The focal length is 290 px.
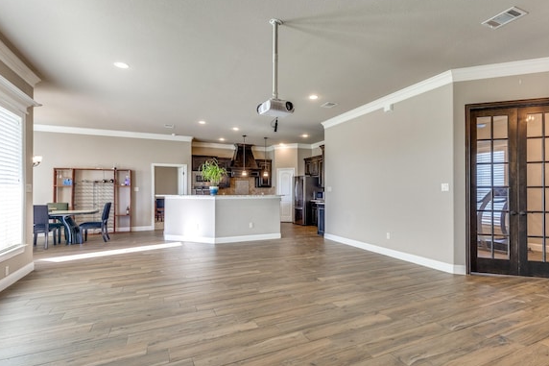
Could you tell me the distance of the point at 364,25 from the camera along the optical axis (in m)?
2.97

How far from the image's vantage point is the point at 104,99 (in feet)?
17.7

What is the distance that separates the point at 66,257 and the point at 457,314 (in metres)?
5.92

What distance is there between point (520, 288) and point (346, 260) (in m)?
2.26

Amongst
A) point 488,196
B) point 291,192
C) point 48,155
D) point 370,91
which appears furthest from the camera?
point 291,192

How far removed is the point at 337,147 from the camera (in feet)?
21.9

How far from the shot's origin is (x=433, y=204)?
14.3 ft

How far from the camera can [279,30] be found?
305 centimetres

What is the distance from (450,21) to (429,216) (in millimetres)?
2726

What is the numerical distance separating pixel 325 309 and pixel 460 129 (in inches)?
127

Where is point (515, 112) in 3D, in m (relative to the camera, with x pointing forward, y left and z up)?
(3.89, -3.32, 0.96)

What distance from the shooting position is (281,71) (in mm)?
4107

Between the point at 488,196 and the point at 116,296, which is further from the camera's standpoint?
the point at 488,196

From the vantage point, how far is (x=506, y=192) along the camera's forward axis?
3.90 m

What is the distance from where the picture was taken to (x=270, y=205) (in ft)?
23.3

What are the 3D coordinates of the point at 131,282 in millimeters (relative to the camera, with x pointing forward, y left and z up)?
(3673, 1845, -1289)

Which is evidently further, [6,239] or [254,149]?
[254,149]

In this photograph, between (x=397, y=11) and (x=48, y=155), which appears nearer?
(x=397, y=11)

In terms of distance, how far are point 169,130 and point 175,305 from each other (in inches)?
242

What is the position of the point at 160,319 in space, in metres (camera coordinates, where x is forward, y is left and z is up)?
(2.64, 1.05, -1.27)

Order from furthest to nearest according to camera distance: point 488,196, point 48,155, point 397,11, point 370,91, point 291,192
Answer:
point 291,192 → point 48,155 → point 370,91 → point 488,196 → point 397,11

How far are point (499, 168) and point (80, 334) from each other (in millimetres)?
5232

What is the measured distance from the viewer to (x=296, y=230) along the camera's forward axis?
8648 mm
